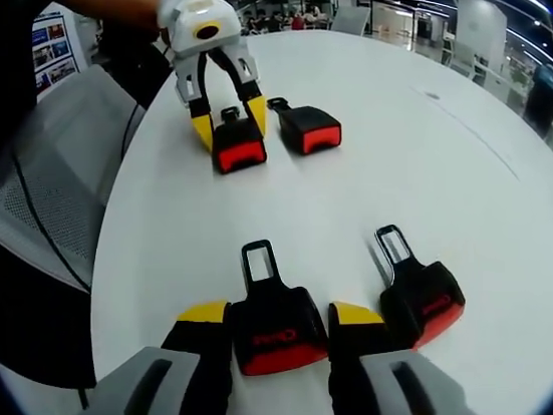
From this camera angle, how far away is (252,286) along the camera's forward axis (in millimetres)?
128

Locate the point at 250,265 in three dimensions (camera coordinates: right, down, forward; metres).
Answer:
(-0.018, 0.041, 0.147)

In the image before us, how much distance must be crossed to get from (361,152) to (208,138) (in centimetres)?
17.1

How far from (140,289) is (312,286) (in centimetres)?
14.1

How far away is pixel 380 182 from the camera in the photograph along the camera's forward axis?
184 mm

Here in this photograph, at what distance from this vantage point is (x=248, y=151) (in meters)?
0.202

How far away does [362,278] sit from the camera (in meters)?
0.132

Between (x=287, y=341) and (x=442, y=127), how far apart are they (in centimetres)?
35.4

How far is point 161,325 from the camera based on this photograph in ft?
0.405

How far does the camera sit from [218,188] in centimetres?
20.2

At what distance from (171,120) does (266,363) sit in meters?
0.394

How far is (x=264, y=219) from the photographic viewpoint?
6.82 inches

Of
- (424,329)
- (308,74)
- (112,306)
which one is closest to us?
(424,329)

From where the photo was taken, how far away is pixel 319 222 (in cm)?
16.5

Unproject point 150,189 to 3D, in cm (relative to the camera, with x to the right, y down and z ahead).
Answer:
(-14.9, -2.1, 21.8)

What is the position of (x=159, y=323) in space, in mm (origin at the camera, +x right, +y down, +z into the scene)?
(-88, 87, 124)

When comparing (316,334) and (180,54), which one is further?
(180,54)

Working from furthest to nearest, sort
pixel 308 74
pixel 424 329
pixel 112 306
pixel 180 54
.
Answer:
1. pixel 308 74
2. pixel 180 54
3. pixel 112 306
4. pixel 424 329

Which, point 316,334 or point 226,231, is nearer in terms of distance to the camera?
point 316,334

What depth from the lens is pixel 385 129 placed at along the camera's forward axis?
23.9cm

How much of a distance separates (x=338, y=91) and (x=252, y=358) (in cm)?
38.9

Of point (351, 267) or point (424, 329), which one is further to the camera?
point (351, 267)

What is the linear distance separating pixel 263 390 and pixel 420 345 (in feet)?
0.317
